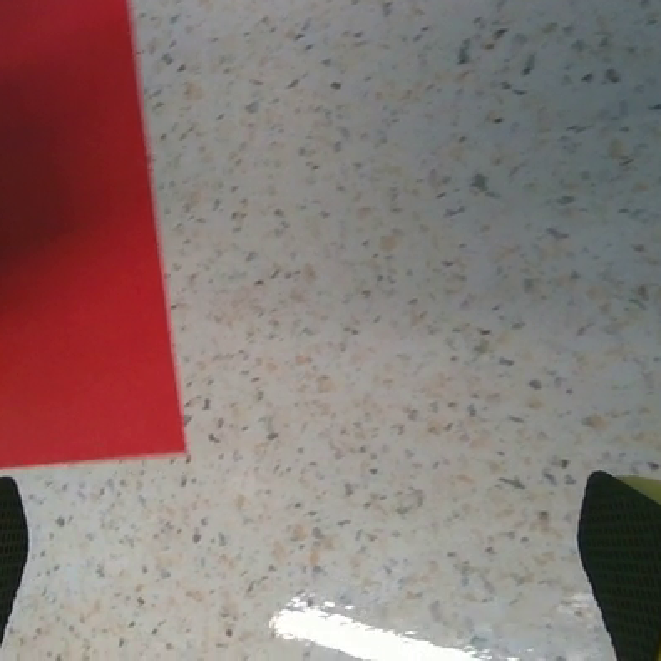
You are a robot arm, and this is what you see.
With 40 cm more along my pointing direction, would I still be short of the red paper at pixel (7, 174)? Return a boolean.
false
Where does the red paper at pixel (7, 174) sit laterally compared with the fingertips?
11 cm left
